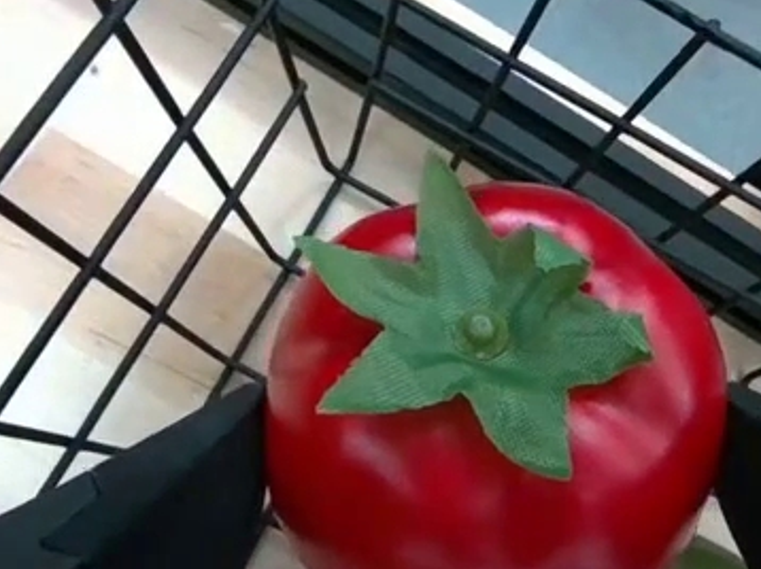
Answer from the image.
The red tomato seen at (x=494, y=415) is located 3.4 centimeters from the end effector's fingertips.
